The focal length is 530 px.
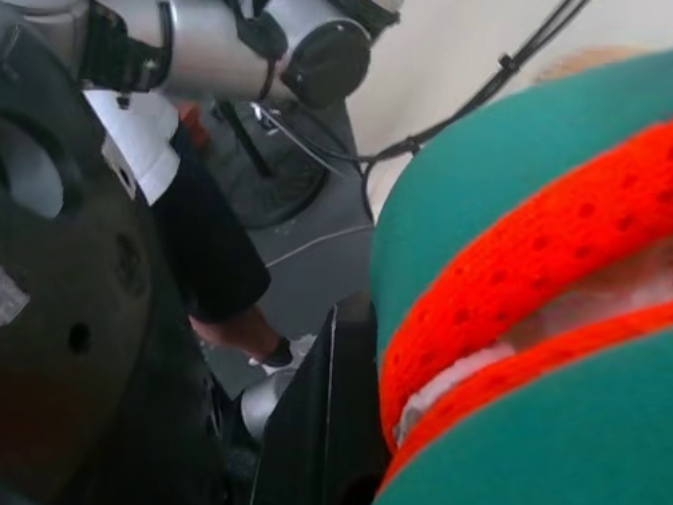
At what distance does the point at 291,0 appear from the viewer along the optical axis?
1.128 feet

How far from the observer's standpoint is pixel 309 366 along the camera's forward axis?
72 mm

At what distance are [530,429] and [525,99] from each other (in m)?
0.040

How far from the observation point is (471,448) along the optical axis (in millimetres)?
48

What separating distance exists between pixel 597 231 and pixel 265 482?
4.9cm

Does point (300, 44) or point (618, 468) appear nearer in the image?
point (618, 468)

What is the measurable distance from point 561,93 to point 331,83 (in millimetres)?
317

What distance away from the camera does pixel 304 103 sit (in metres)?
0.369

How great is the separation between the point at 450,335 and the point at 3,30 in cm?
21.5

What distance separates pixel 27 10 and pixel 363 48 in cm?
19.4

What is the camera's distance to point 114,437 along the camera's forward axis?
0.185 metres

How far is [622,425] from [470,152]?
3.6 cm

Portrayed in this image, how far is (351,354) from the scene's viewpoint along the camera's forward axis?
7.0 cm

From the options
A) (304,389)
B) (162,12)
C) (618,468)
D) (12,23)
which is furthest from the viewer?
(162,12)

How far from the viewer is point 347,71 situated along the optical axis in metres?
0.362

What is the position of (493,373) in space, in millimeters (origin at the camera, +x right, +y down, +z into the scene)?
(16, 12, 52)

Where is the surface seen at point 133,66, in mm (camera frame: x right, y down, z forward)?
(-113, -104, 299)

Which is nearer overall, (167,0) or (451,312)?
(451,312)

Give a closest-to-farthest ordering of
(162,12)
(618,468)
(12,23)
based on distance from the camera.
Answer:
(618,468) < (12,23) < (162,12)

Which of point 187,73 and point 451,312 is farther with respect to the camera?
point 187,73

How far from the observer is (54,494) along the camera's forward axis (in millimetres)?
163

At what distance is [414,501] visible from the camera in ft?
0.162

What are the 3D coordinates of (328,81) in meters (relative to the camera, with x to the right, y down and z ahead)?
(-0.005, -0.116, 0.360)
